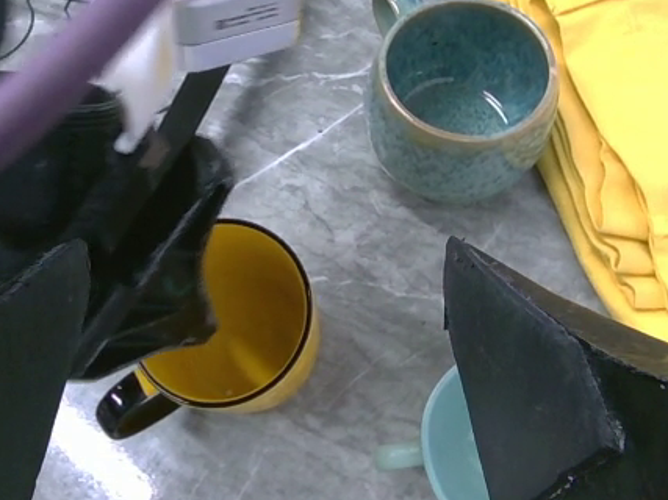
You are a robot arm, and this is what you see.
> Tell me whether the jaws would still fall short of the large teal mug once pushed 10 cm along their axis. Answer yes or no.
Yes.
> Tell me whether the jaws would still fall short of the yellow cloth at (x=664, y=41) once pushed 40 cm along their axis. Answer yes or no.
No.
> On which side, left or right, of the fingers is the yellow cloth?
Right.
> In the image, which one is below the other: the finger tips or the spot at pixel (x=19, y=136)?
The finger tips.
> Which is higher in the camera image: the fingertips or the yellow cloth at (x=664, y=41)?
The yellow cloth at (x=664, y=41).
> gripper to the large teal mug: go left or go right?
Right.
